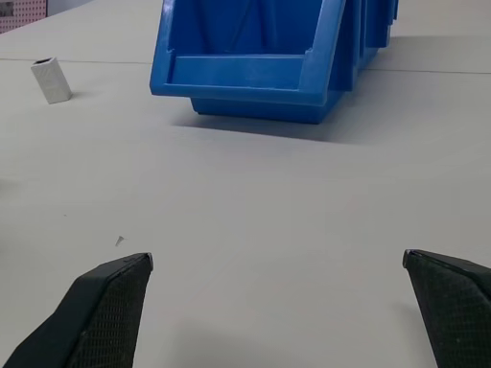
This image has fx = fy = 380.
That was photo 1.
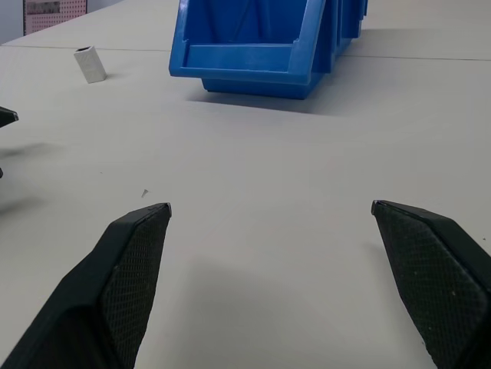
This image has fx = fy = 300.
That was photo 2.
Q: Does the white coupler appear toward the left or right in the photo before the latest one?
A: left
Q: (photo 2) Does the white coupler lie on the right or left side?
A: left
